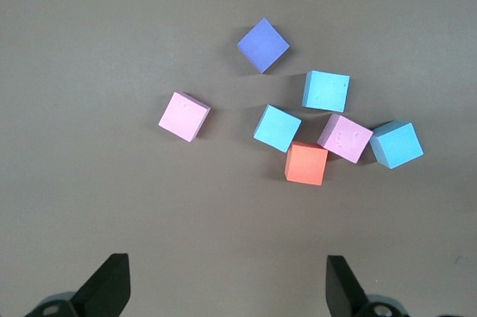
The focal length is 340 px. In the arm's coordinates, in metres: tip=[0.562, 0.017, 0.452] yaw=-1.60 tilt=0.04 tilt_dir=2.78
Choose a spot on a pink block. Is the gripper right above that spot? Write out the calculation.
Pink block: at (185, 114)
Where the gripper would land: (246, 150)
Gap right in the picture ≈ -0.098 m
Gap up in the picture ≈ 0.071 m
Picture right, in the arm's axes = (cos(yaw), sin(yaw)) = (cos(-1.60), sin(-1.60)) = (-0.029, -1.000)
Picture up, in the arm's axes = (-sin(yaw), cos(yaw)) = (1.000, -0.029)
Move = gap right * picture right + gap up * picture up = -0.098 * (-0.029, -1.000) + 0.071 * (1.000, -0.029) = (0.074, 0.096) m
Goal = tip + move = (0.562, 0.017) + (0.074, 0.096) = (0.636, 0.113) m
Distance to move = sqrt(0.074^2 + 0.096^2) = 0.121 m
Lined up (within 0.02 m)? 0.121 >= 0.02, so no
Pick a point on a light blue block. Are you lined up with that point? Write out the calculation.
Light blue block: at (277, 127)
Where the gripper would land: (246, 150)
Gap right in the picture ≈ 0.053 m
Gap up in the picture ≈ 0.046 m
Picture right, in the arm's axes = (cos(yaw), sin(yaw)) = (cos(-1.60), sin(-1.60)) = (-0.029, -1.000)
Picture up, in the arm's axes = (-sin(yaw), cos(yaw)) = (1.000, -0.029)
Move = gap right * picture right + gap up * picture up = 0.053 * (-0.029, -1.000) + 0.046 * (1.000, -0.029) = (0.044, -0.054) m
Goal = tip + move = (0.562, 0.017) + (0.044, -0.054) = (0.606, -0.037) m
Distance to move = sqrt(0.044^2 + (-0.054)^2) = 0.070 m
Lined up (within 0.02 m)? 0.070 >= 0.02, so no
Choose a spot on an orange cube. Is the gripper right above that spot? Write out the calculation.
Orange cube: at (306, 159)
Where the gripper would land: (246, 150)
Gap right in the picture ≈ 0.102 m
Gap up in the picture ≈ -0.009 m
Picture right, in the arm's axes = (cos(yaw), sin(yaw)) = (cos(-1.60), sin(-1.60)) = (-0.029, -1.000)
Picture up, in the arm's axes = (-sin(yaw), cos(yaw)) = (1.000, -0.029)
Move = gap right * picture right + gap up * picture up = 0.102 * (-0.029, -1.000) + (-0.009) * (1.000, -0.029) = (-0.012, -0.102) m
Goal = tip + move = (0.562, 0.017) + (-0.012, -0.102) = (0.550, -0.085) m
Distance to move = sqrt((-0.012)^2 + (-0.102)^2) = 0.103 m
Lined up (within 0.02 m)? 0.103 >= 0.02, so no
